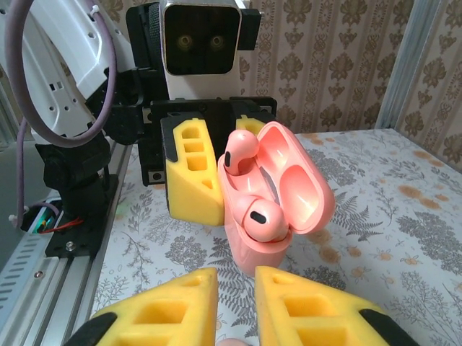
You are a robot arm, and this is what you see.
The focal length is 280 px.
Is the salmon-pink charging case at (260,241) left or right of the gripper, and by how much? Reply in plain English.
The left/right displacement of the salmon-pink charging case at (260,241) relative to the tool tip is 1.0 cm to the right.
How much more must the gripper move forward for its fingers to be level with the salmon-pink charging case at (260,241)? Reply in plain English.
The forward distance from the fingertips along the gripper's pointing direction to the salmon-pink charging case at (260,241) is 1.9 cm.
